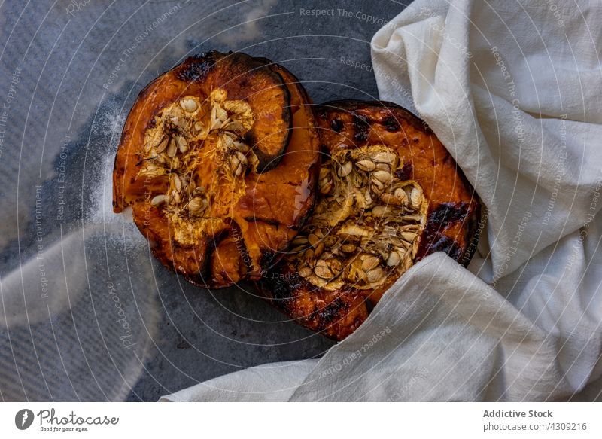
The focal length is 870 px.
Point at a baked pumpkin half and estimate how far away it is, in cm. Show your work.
Position in the image: (372, 216)
Edges: (306, 324), (424, 123)
Size in the image = √((424 − 306)² + (324 − 123)²) = 233 px
True size ≈ 18.0 cm
Distance from the camera = focal length × true size / size in the image = 870 × 18.0 / 233 = 67.2 cm
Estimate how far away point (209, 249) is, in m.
0.64
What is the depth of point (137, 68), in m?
0.77
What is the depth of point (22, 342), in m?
0.76
